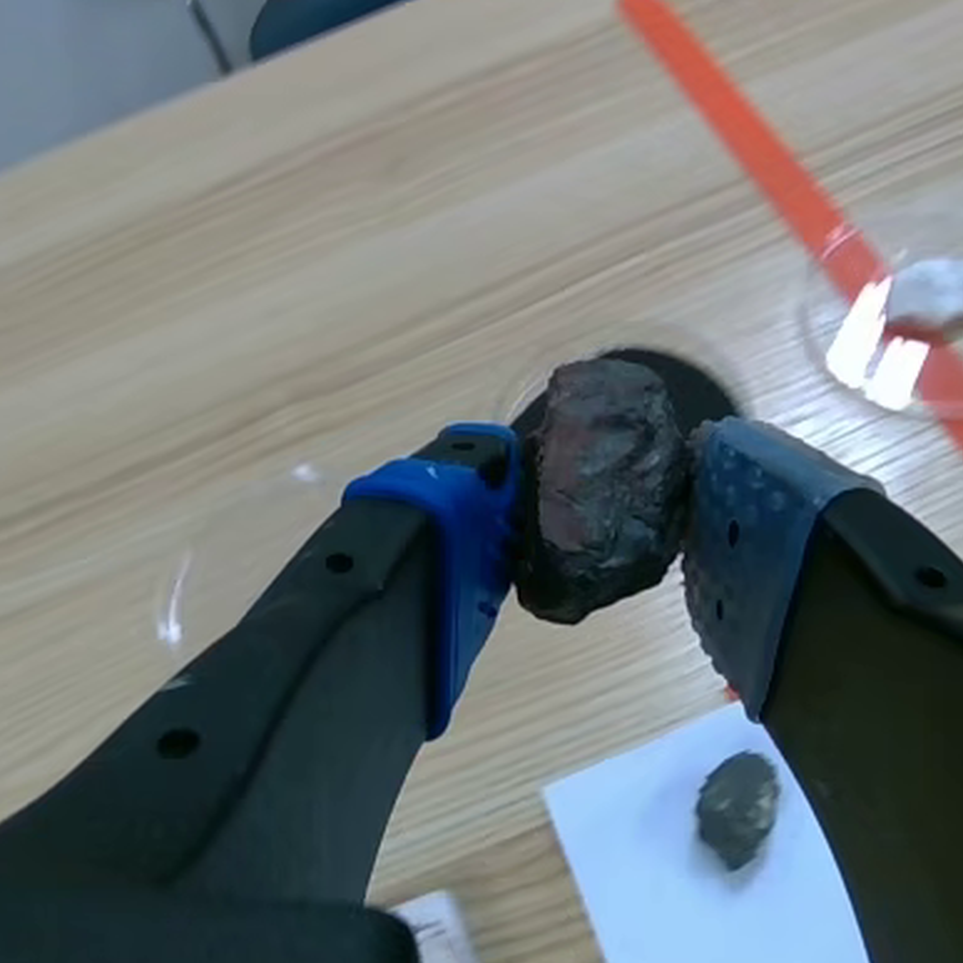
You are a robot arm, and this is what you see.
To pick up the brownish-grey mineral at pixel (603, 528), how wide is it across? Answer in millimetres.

Roughly 20 mm.

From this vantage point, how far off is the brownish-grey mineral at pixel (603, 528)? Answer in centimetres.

Roughly 12.2 cm.

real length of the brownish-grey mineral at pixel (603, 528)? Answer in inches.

Roughly 1.3 in.

